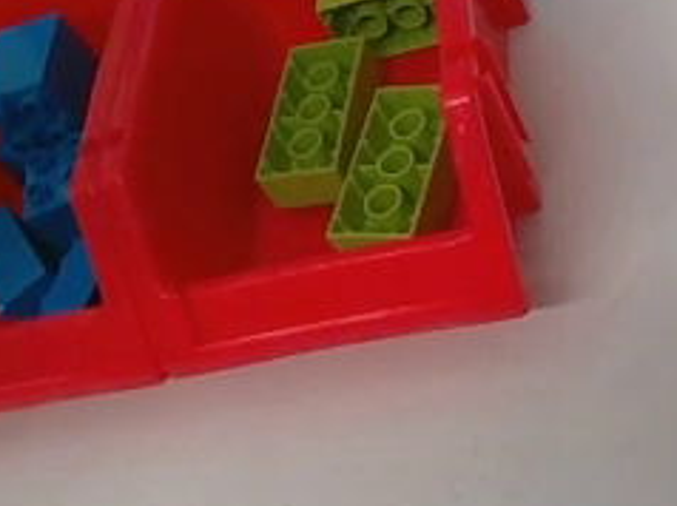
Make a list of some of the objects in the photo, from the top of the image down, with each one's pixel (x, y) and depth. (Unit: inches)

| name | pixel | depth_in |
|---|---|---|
| green toy brick | [325, 89] | 16.1 |
| green toy brick | [399, 183] | 14.7 |
| blue toy brick | [49, 211] | 15.7 |
| blue toy brick | [75, 285] | 15.1 |

